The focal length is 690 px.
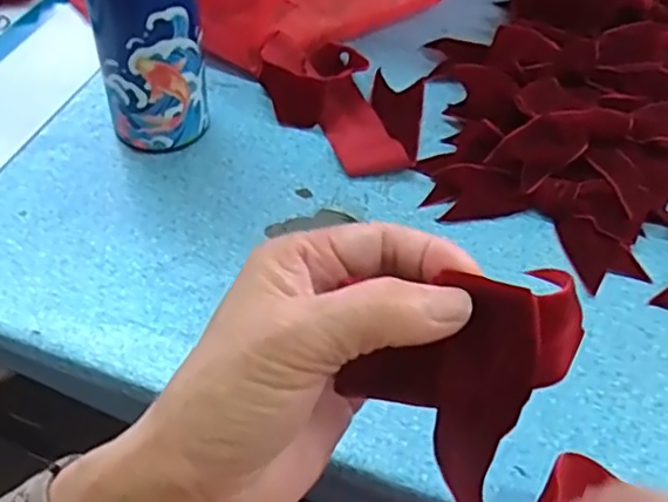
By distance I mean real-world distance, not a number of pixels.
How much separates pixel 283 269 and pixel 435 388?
0.200 ft

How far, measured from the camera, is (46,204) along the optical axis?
1.398 feet

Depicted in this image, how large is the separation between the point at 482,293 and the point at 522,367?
0.027 meters

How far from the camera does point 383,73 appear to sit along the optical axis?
52.5 cm

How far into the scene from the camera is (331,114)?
0.490m

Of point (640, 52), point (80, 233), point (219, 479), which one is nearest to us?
point (219, 479)

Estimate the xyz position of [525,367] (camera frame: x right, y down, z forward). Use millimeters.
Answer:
(59, 36, 214)

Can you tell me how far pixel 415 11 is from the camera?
0.565 meters

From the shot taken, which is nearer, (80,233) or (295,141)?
(80,233)

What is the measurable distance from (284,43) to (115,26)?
0.447ft

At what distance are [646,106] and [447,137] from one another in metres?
0.132

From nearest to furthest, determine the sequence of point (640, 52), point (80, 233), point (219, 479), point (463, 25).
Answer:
point (219, 479) < point (80, 233) < point (640, 52) < point (463, 25)

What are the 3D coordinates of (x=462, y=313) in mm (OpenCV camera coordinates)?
(38, 19, 207)

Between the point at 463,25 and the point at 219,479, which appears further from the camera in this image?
the point at 463,25

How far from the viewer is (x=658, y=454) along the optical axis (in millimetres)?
350

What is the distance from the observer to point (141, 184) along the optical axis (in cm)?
44.0

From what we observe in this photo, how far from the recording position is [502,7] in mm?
589

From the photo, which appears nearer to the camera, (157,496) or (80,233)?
(157,496)

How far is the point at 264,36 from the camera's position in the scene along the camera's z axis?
48.9cm

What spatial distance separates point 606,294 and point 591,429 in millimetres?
90

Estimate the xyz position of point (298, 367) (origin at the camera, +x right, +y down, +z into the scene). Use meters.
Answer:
(-0.010, 0.032, 0.191)

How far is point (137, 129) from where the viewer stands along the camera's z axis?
0.445m

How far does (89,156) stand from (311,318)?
12.35 inches
